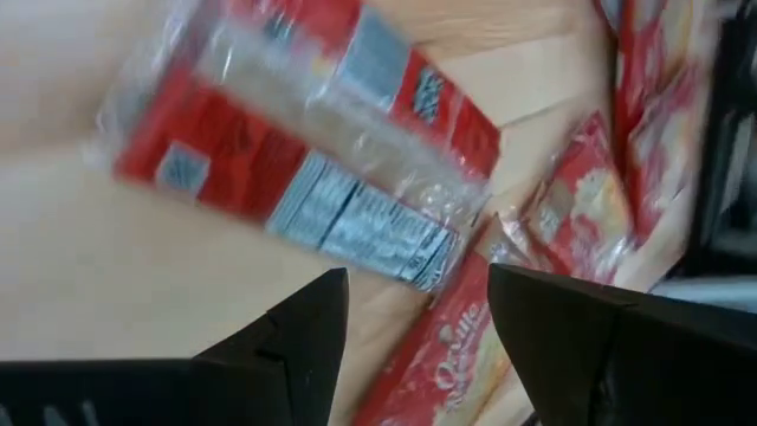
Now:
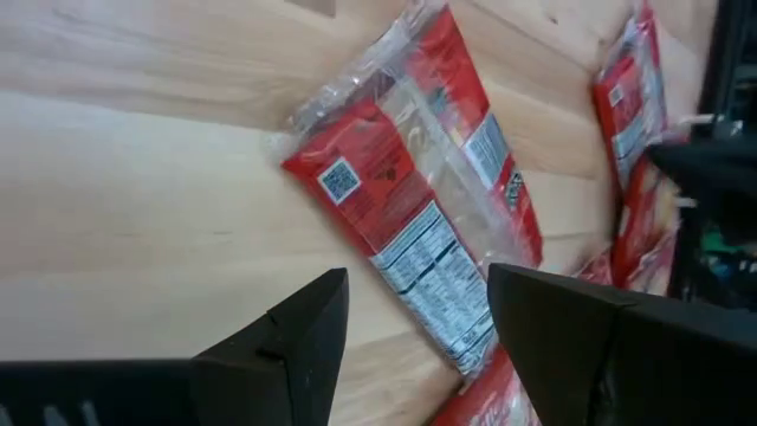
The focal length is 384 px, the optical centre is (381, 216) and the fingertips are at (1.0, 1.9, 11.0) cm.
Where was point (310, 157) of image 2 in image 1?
[137, 155]
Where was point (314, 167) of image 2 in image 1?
[146, 164]
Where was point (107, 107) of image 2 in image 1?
out of view
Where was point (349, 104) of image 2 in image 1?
[161, 80]
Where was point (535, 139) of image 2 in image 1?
[465, 12]
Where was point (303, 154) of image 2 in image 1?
[128, 154]
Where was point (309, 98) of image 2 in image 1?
[110, 88]
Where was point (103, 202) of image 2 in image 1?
out of view
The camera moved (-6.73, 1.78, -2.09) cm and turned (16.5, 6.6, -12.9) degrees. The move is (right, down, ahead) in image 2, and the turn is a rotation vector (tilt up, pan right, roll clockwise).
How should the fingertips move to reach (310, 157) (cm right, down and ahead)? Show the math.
In image 1: (137, 155)
Lens distortion: small
With the camera's turn undone = (137, 155) rotated by (-16.5, -6.6, 12.9) degrees = (86, 204)
Parallax in x = 86 - 310 = -224 px
Pixels from centre = 86 - 381 = -295 px
Depth = (focal length · move right - pixels from centre · move ahead) / parallax = (384 · (-6.73) - (-295) · (-2.09)) / (-224) = (-2584.32 - 616.55) / (-224) = -3200.87 / (-224) = 14.3 cm
Right of the camera = (x - centre x) · depth / focal length = (310 - 381) · 14.3 / 384 = -2.6 cm
Down from the camera = (y - centre y) · depth / focal length = (157 - 216) · 14.3 / 384 = -2.2 cm
Offset = (right, down, depth) - fingertips = (-2.6, -2.2, 14.3) - (1.0, 1.9, 11.0) = (-3.6, -4.1, 3.3) cm
Is that point where the fingertips would close? no
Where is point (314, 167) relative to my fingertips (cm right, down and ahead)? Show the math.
In image 1: (146, 164)
Lens distortion: small
With the camera's turn undone = (146, 164) rotated by (-16.5, -6.6, 12.9) degrees = (92, 215)
Parallax in x = 92 - 314 = -222 px
Pixels from centre = 92 - 381 = -289 px
Depth = (focal length · move right - pixels from centre · move ahead) / parallax = (384 · (-6.73) - (-289) · (-2.09)) / (-222) = (-2584.32 - 604.01) / (-222) = -3188.33 / (-222) = 14.4 cm
Right of the camera = (x - centre x) · depth / focal length = (314 - 381) · 14.4 / 384 = -2.5 cm
Down from the camera = (y - centre y) · depth / focal length = (167 - 216) · 14.4 / 384 = -1.8 cm
Offset = (right, down, depth) - fingertips = (-2.5, -1.8, 14.4) - (1.0, 1.9, 11.0) = (-3.5, -3.7, 3.4) cm
Is that point where the fingertips would close? no
